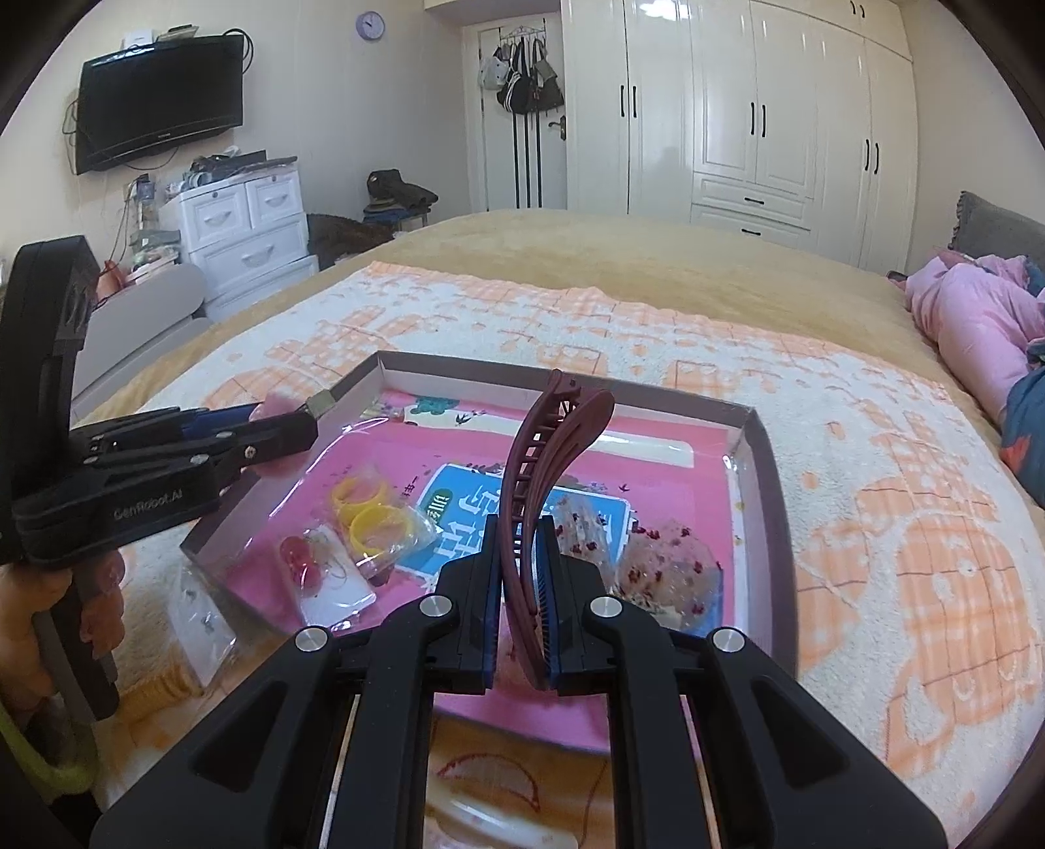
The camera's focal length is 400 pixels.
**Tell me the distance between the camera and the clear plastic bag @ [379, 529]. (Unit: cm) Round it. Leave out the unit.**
20

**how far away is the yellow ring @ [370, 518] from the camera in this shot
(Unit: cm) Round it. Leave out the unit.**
21

